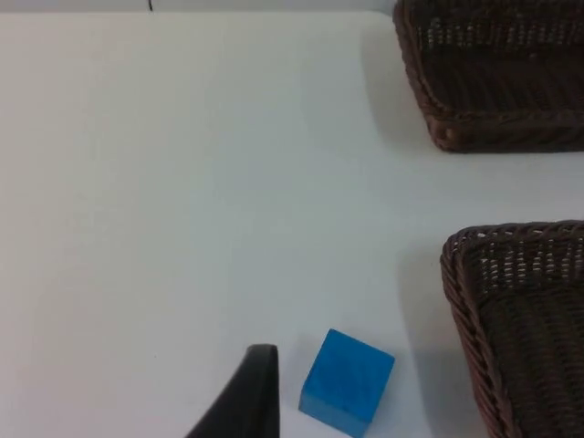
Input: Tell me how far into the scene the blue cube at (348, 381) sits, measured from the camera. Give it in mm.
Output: about 368 mm
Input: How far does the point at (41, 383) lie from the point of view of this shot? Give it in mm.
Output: about 407 mm
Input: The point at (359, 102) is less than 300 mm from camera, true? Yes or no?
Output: no
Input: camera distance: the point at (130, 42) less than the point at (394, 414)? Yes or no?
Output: no
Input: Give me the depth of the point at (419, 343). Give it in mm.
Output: about 438 mm
